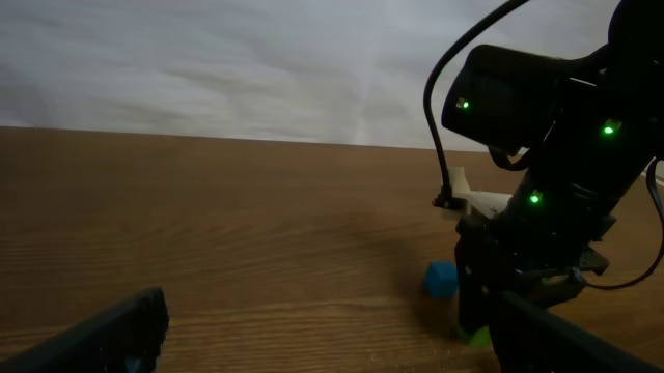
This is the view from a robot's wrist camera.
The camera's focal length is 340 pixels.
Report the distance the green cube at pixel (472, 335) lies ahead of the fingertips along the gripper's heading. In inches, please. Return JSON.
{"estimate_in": 5.9}
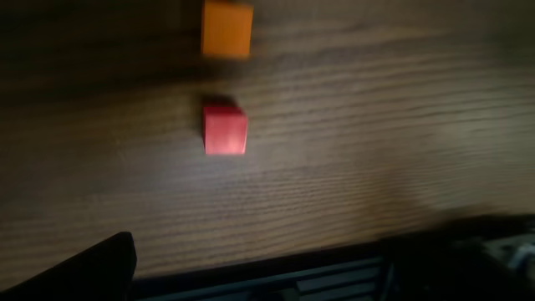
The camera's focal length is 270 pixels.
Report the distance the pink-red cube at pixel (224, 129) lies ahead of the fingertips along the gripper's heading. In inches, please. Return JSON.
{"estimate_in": 3.2}
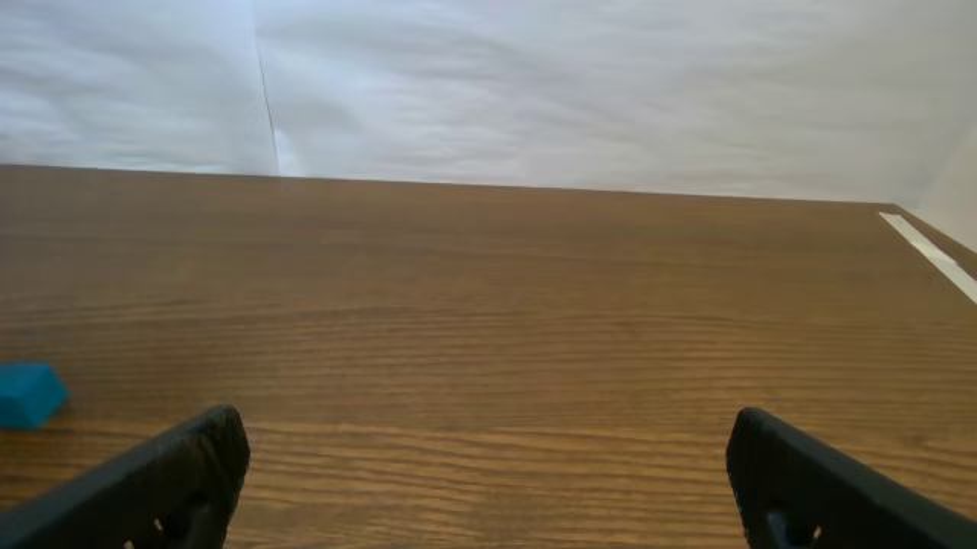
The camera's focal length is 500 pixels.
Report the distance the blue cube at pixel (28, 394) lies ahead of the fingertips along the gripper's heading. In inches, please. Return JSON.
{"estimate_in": 5.6}
